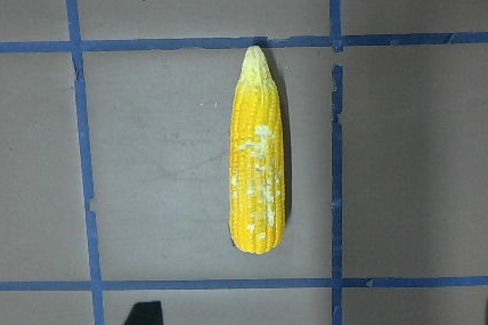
**how wide would u say the corn is
Use mm. Tell me briefly.**
46 millimetres wide.

**What's the camera depth reading for the corn? Use mm. Answer in a sentence.**
It's roughly 455 millimetres from the lens.

**If you measured the corn with a tape, what would you get along its longest side? Use mm. Answer in a sentence.**
I make the corn about 187 millimetres.

